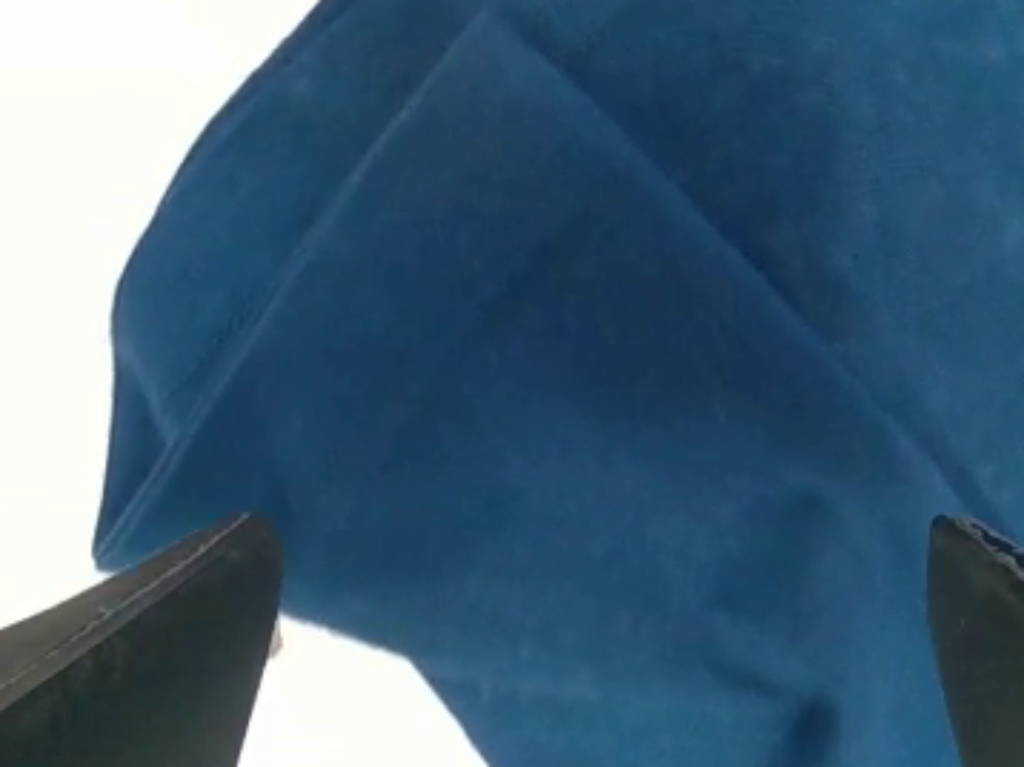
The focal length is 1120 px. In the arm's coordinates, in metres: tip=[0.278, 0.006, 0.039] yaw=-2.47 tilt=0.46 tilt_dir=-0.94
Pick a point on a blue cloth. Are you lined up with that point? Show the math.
Blue cloth: pixel (988, 90)
Going straight down, the gripper lands at: (600, 446)
Offset right in the image ≈ 0.055 m
Offset up in the image ≈ 0.055 m
Image right, in the arm's axes = (cos(yaw), sin(yaw)) = (cos(-2.47), sin(-2.47)) = (-0.783, -0.622)
Image up, in the arm's axes = (-sin(yaw), cos(yaw)) = (0.622, -0.783)
Move = offset right · image right + offset up · image up = 0.055 · (-0.783, -0.622) + 0.055 · (0.622, -0.783) = (-0.009, -0.077) m
Goal = tip + move = (0.278, 0.006) + (-0.009, -0.077) = (0.269, -0.071) m
Distance to move = √((-0.009)² + (-0.077)²) = 0.078 m
Lined up (within 0.02 m)? 0.078 ≥ 0.02, so no
